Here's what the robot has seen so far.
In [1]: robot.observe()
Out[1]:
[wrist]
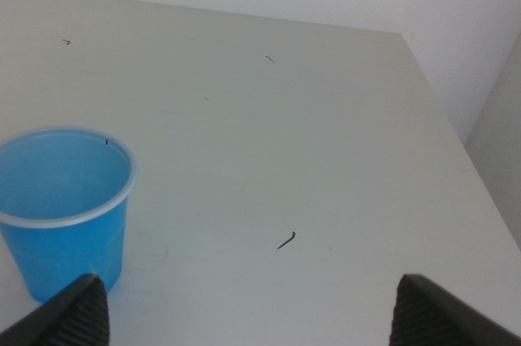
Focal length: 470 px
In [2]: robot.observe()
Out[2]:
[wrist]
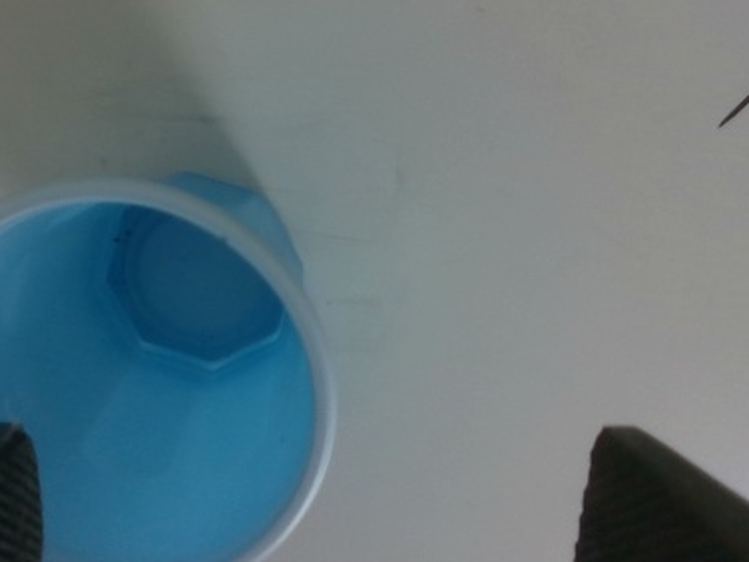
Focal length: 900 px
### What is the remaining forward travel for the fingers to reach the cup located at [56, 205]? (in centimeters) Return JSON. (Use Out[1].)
{"estimate_cm": 13.0}

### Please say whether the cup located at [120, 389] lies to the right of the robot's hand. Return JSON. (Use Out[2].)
{"estimate": false}

